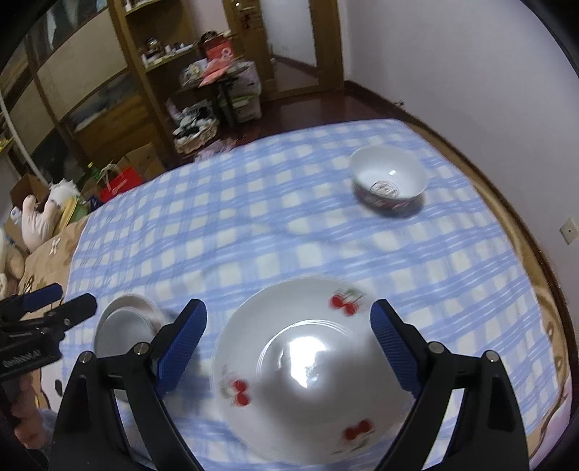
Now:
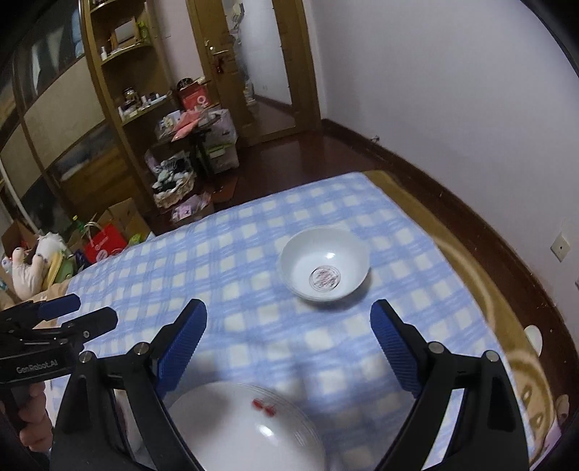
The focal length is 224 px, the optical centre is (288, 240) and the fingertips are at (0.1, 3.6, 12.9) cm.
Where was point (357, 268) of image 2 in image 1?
[415, 183]
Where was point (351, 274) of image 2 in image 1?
[409, 188]
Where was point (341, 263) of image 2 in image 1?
[399, 181]
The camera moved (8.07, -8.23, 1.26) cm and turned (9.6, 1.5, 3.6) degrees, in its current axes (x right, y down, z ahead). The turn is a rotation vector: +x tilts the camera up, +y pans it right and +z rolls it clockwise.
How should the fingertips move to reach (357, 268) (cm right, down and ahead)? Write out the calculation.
In image 1: (415, 183)
Lens distortion: too large to triangulate
Depth by eye ≈ 27.6 cm
Right of the camera ≈ 8.8 cm
Down from the camera ≈ 3.6 cm
Offset = (right, down, depth) - fingertips = (8.8, 3.6, 27.6) - (0.1, 3.6, 12.9) = (8.7, 0.0, 14.7) cm
Between the fingers? no
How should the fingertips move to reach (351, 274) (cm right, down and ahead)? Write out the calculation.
In image 1: (409, 188)
Lens distortion: too large to triangulate
Depth by eye ≈ 28.6 cm
Right of the camera ≈ 8.3 cm
Down from the camera ≈ 4.5 cm
Offset = (right, down, depth) - fingertips = (8.3, 4.5, 28.6) - (0.1, 3.6, 12.9) = (8.2, 0.9, 15.7) cm
Between the fingers? no
